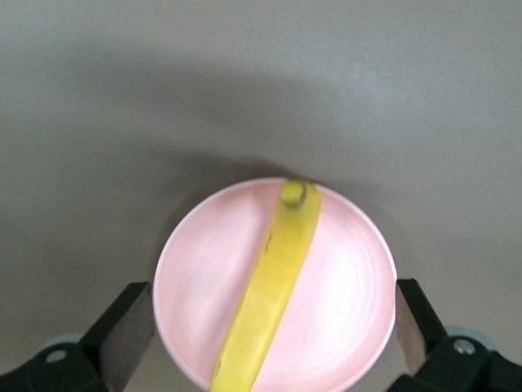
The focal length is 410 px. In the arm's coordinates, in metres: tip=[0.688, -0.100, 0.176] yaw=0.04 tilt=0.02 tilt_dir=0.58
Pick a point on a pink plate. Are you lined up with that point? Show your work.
Pink plate: at (333, 333)
Spot straight below the gripper: (282, 197)
Error right in the picture ≈ 0.040 m
Error up in the picture ≈ -0.124 m
Picture right, in the arm's axes = (cos(yaw), sin(yaw)) = (cos(0.04), sin(0.04)) = (0.999, 0.040)
Picture up, in the arm's axes = (-sin(yaw), cos(yaw)) = (-0.040, 0.999)
Move = error right · picture right + error up · picture up = 0.040 · (0.999, 0.040) + (-0.124) · (-0.040, 0.999) = (0.045, -0.122) m
New position = tip + move = (0.688, -0.100) + (0.045, -0.122) = (0.733, -0.222) m
Distance to move = √(0.045² + (-0.122)²) = 0.130 m
Lined up (within 0.02 m)? 0.130 ≥ 0.02, so no
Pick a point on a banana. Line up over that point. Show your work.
Banana: at (293, 225)
Spot straight below the gripper: (282, 197)
Error right in the picture ≈ 0.007 m
Error up in the picture ≈ -0.019 m
Picture right, in the arm's axes = (cos(yaw), sin(yaw)) = (cos(0.04), sin(0.04)) = (0.999, 0.040)
Picture up, in the arm's axes = (-sin(yaw), cos(yaw)) = (-0.040, 0.999)
Move = error right · picture right + error up · picture up = 0.007 · (0.999, 0.040) + (-0.019) · (-0.040, 0.999) = (0.008, -0.019) m
New position = tip + move = (0.688, -0.100) + (0.008, -0.019) = (0.696, -0.119) m
Distance to move = √(0.008² + (-0.019)²) = 0.021 m
Lined up already (within 0.02 m)? 0.021 ≥ 0.02, so no
